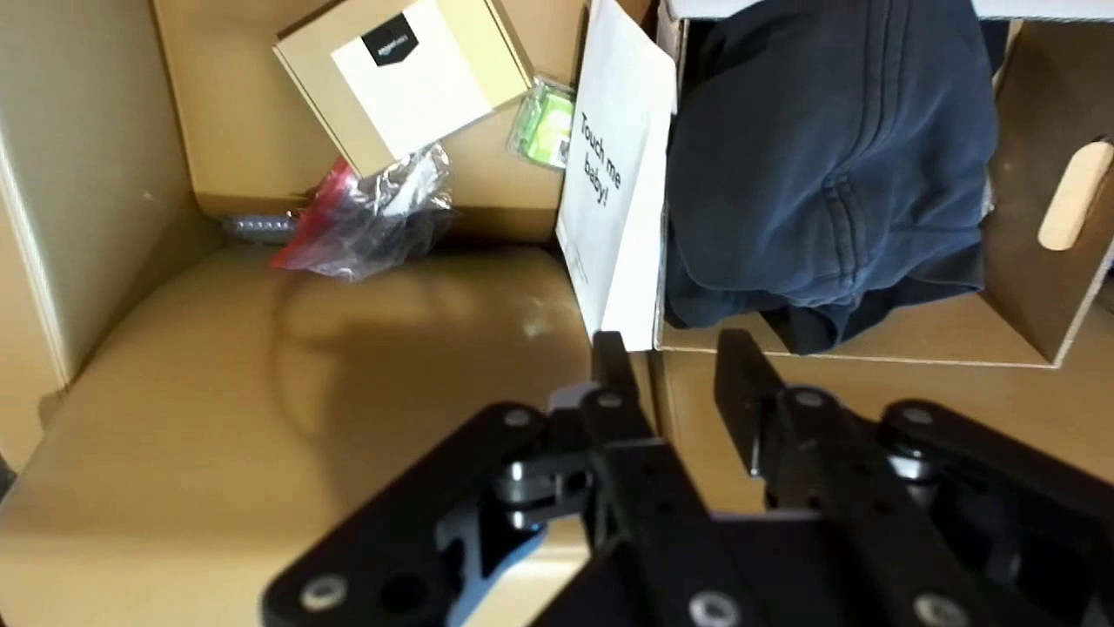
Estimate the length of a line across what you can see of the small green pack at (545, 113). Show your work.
Actual size ≈ 9.5 cm
Edges: (534, 163), (552, 82)
Size in the image = √((552 - 534)² + (163 - 82)²) = 83 px
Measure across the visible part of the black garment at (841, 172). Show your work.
Actual size ≈ 24.9 cm
Edges: (668, 156), (987, 187)
Size in the image = √((987 - 668)² + (187 - 156)²) = 321 px
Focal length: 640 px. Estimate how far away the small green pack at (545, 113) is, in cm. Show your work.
Depth = focal length × actual size / size in the image = 640 × 9.5 / 83 = 73.3 cm
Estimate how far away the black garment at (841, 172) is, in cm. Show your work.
Depth = focal length × actual size / size in the image = 640 × 24.9 / 321 = 49.6 cm
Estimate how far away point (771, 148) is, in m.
0.46
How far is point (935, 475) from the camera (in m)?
0.12
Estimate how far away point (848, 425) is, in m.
0.12
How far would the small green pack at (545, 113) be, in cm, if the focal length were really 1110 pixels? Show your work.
Depth = focal length × actual size / size in the image = 1110 × 9.5 / 83 = 127.0 cm
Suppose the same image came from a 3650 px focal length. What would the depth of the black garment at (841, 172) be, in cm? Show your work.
Depth = focal length × actual size / size in the image = 3650 × 24.9 / 321 = 283.1 cm
